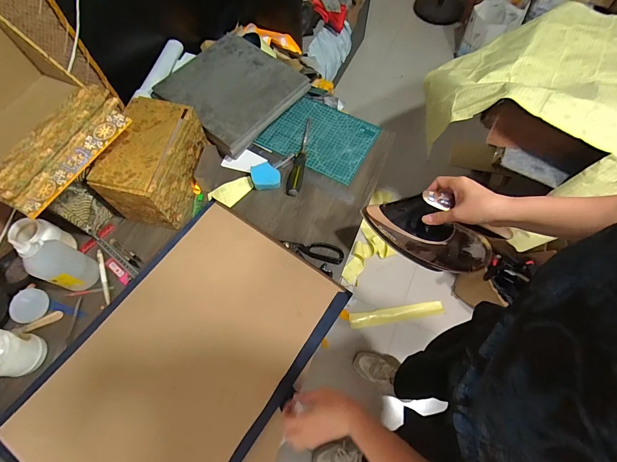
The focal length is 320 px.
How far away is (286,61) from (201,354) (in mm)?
1098

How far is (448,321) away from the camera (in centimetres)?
137.3

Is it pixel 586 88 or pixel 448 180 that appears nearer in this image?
pixel 448 180

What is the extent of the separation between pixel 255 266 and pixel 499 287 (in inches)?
39.19

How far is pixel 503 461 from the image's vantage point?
0.244m

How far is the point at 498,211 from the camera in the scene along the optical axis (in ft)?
1.560

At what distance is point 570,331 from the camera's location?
25.2cm

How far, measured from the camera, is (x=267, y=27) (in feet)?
3.985

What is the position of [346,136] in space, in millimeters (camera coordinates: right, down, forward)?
(107, -264, 899)

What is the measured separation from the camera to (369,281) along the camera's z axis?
1.445m

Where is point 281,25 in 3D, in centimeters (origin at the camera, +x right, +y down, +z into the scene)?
(-10.1, -77.5, 121.6)

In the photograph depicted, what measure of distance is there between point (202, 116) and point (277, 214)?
309 mm

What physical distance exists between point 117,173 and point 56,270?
0.222m

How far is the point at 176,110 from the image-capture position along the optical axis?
715 mm

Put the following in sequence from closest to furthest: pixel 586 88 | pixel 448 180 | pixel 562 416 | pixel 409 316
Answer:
pixel 562 416 → pixel 448 180 → pixel 586 88 → pixel 409 316

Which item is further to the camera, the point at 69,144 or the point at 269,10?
the point at 269,10

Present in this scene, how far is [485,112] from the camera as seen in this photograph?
2.692ft

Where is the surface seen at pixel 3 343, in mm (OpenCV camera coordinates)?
(-555, 206, 587)

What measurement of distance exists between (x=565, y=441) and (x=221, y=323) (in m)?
0.558

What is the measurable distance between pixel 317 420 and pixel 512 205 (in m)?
0.453

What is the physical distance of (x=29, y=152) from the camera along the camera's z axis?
1.794 feet

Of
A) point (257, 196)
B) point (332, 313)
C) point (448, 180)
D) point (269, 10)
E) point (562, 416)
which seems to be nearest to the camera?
point (562, 416)

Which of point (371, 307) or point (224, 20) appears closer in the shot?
point (224, 20)
